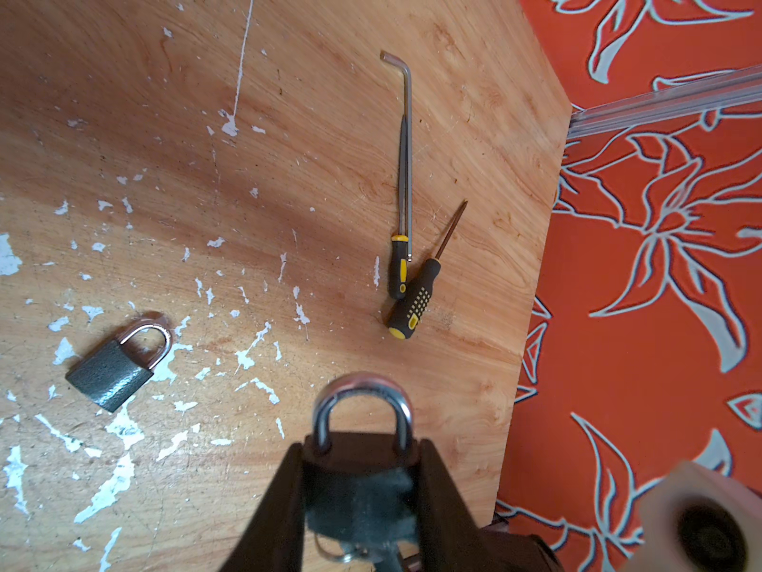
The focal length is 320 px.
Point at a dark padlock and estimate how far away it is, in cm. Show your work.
Pixel: (357, 467)
Edge pixels: (360, 372), (360, 545)
Apparent size = 545 − 372 = 173 px
Actual size ≈ 4.3 cm
Depth = focal length × actual size ÷ apparent size = 320 × 4.3 ÷ 173 = 8.0 cm
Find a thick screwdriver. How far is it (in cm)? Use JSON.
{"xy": [408, 308], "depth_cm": 32.4}
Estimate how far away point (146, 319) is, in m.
0.202
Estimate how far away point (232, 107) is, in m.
0.227
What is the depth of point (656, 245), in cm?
52.5
